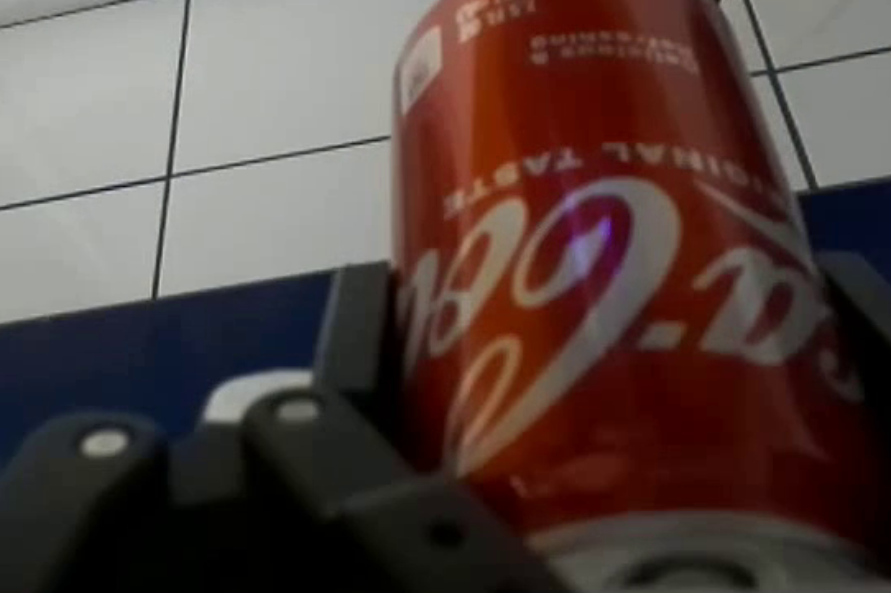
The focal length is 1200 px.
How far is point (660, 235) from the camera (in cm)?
13.8
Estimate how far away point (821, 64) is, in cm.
77.6
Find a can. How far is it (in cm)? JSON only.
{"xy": [632, 391], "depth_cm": 12.4}
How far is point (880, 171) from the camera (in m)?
0.716
